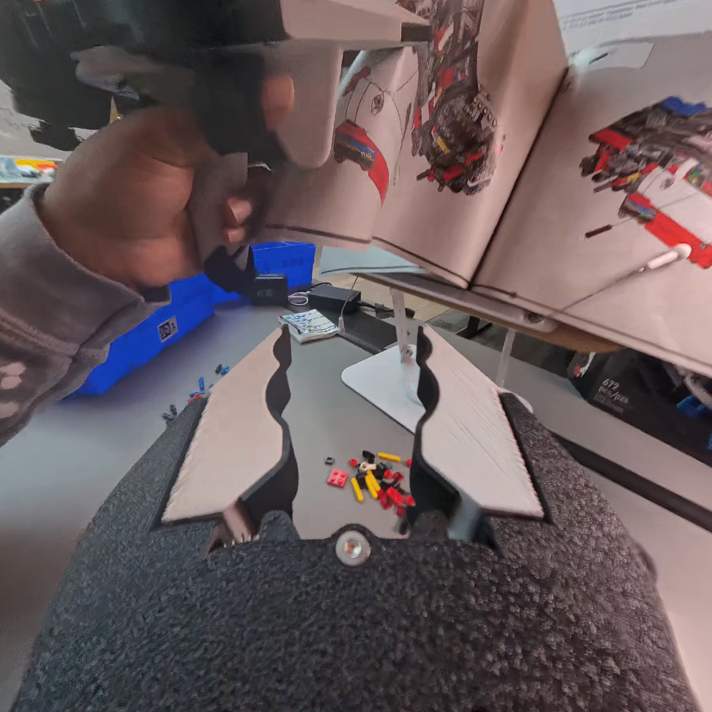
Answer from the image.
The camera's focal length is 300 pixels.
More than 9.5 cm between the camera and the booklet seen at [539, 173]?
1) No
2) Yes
2
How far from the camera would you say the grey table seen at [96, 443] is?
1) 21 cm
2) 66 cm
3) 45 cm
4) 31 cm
4
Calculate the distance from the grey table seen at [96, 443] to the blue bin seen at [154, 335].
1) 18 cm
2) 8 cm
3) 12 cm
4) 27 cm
1
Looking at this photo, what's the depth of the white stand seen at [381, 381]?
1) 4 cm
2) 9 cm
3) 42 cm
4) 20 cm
3
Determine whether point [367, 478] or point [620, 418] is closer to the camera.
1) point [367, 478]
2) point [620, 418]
1
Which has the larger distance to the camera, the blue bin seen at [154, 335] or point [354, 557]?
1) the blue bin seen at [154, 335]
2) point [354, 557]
1
